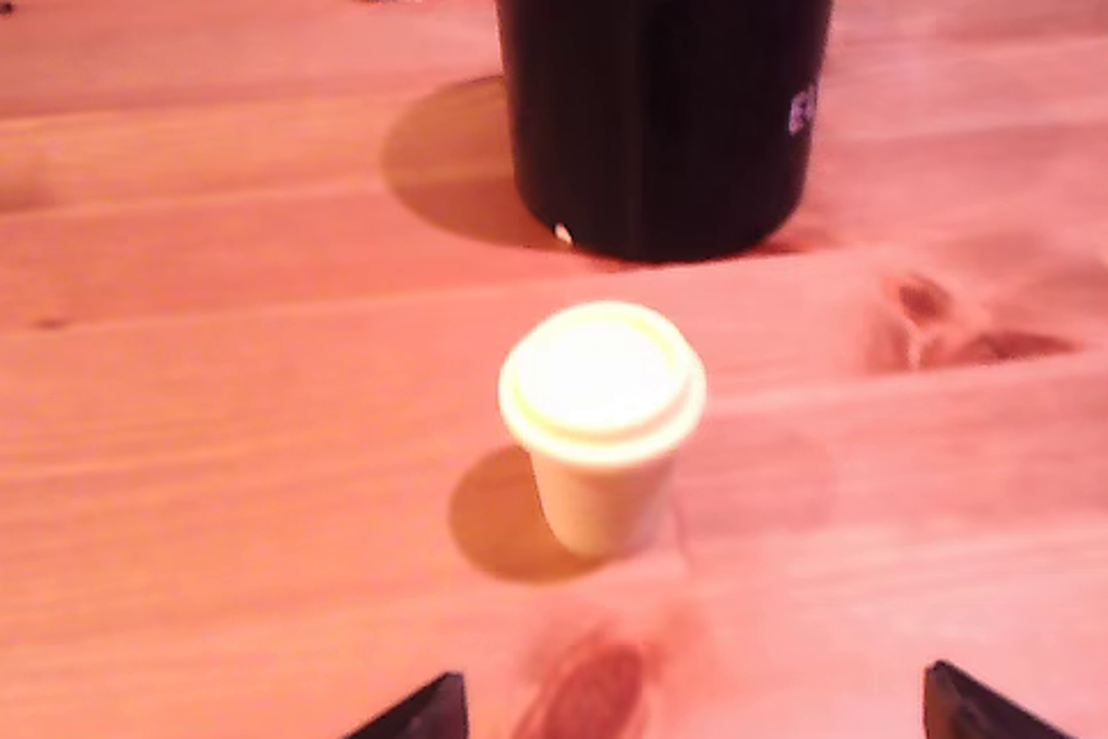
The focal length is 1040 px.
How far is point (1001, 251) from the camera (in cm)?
26.6
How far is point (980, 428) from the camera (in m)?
0.226
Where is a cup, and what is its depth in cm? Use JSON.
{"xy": [604, 391], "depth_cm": 17.4}
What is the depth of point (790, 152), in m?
0.253
